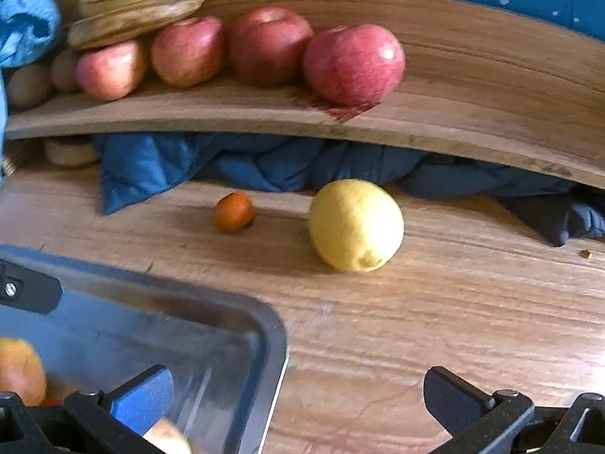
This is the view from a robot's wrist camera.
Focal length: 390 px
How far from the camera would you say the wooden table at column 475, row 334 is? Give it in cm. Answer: Depth: 21.9 cm.
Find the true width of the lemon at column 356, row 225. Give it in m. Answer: Around 0.060 m, I'd say.
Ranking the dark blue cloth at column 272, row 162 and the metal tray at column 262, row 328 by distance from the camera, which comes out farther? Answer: The dark blue cloth, by depth.
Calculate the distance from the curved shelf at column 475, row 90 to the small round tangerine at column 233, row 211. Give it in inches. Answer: Looks like 8.4 in.
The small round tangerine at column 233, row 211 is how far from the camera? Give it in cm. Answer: Estimated at 26.7 cm.
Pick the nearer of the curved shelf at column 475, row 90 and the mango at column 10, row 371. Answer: The mango, it seems.
